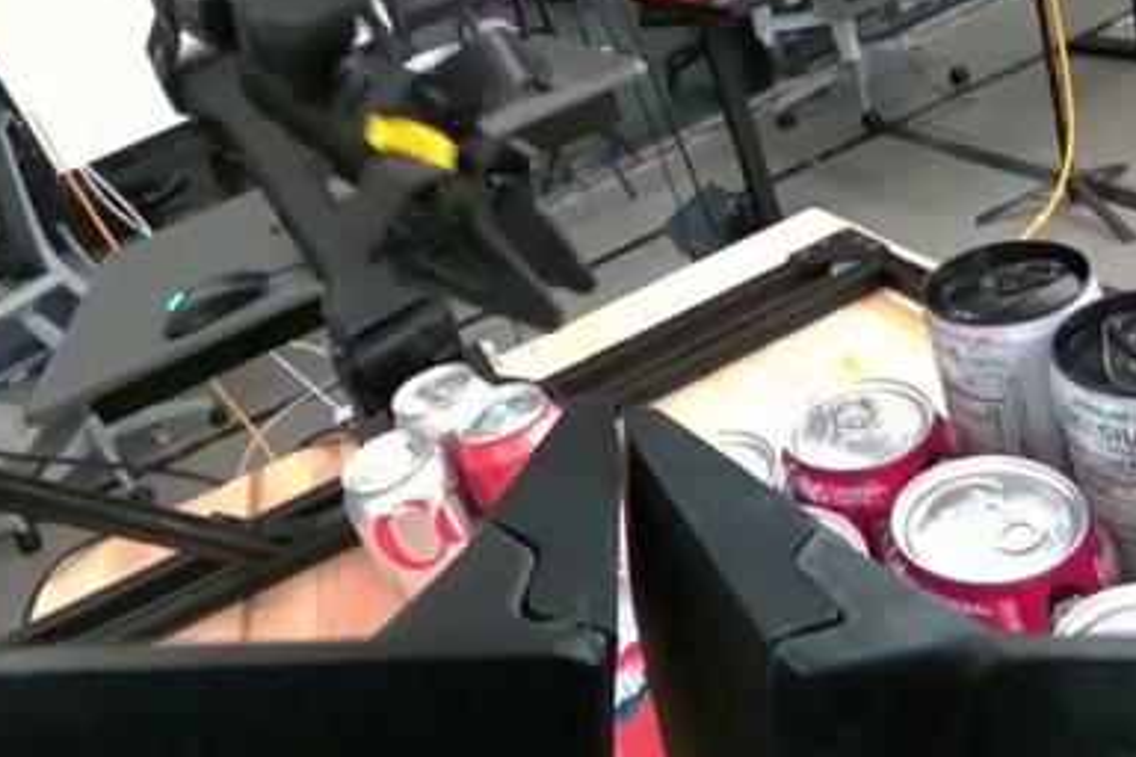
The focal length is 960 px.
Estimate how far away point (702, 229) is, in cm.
311.7
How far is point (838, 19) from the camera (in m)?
3.44
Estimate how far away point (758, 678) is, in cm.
6.1
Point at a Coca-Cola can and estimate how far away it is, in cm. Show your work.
Pixel: (406, 510)
Opposite edges: (358, 534), (456, 485)
Size in pixels = √((456 − 358)² + (534 − 485)²) = 110 px
Physical size ≈ 6.0 cm
Distance from the camera = focal length × physical size / size in pixels = 960 × 6.0 / 110 = 52.4 cm
